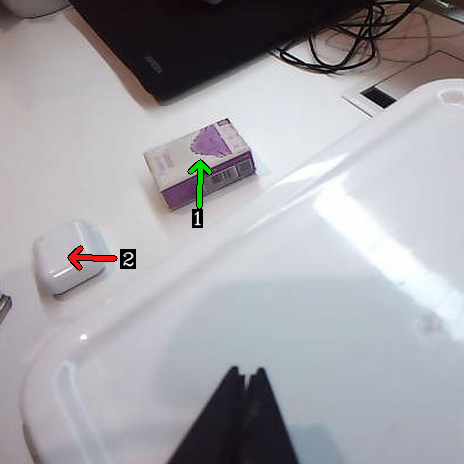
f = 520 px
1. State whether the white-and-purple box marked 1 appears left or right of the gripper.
Going by the photo, left.
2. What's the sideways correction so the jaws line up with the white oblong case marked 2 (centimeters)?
Just about 15.2 centimetres left.
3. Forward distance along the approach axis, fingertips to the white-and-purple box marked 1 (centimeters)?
I'd say 28.5 centimetres.
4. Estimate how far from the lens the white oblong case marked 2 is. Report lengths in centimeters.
36.2 centimetres, roughly.
